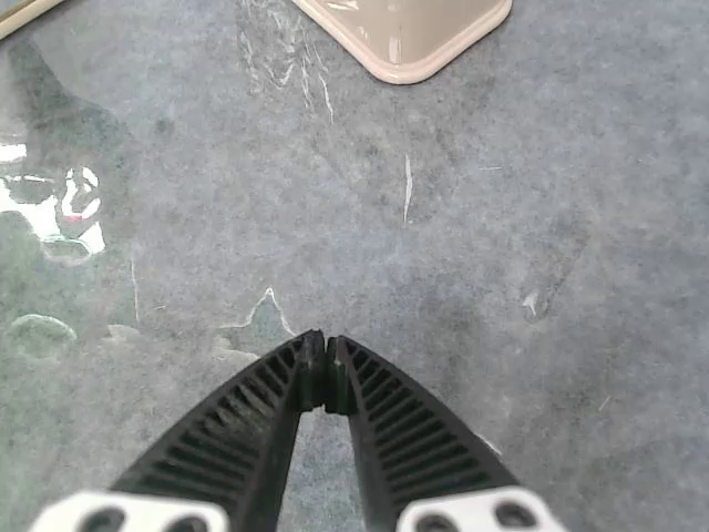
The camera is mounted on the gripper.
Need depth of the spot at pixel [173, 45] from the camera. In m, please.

0.23 metres

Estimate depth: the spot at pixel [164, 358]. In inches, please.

7 inches

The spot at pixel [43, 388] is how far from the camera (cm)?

18 centimetres

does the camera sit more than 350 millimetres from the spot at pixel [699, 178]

nope

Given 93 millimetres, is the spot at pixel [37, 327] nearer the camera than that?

nope

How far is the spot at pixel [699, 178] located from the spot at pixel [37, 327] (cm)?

24 centimetres

